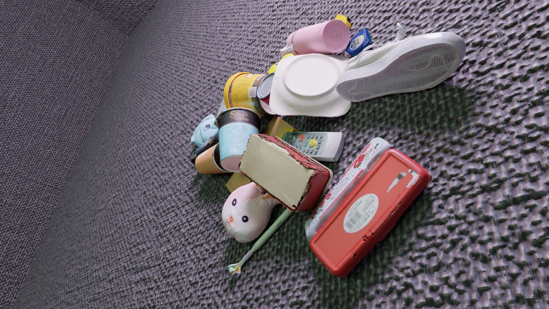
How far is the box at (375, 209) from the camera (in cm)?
60.4
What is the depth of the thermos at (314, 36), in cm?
87.7
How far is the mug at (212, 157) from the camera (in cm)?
99.4
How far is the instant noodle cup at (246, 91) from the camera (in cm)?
94.2
